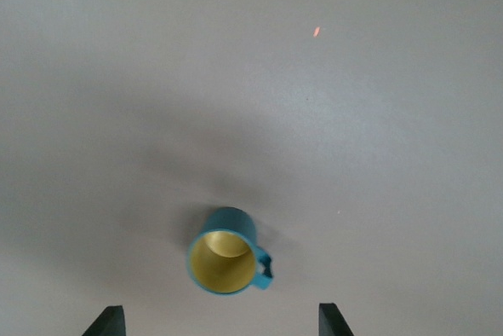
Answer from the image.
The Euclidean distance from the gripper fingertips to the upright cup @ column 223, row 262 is 299 millimetres.
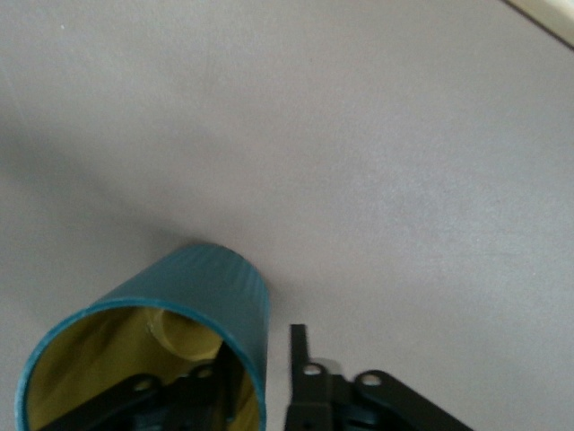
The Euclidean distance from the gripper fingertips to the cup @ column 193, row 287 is 50 millimetres.
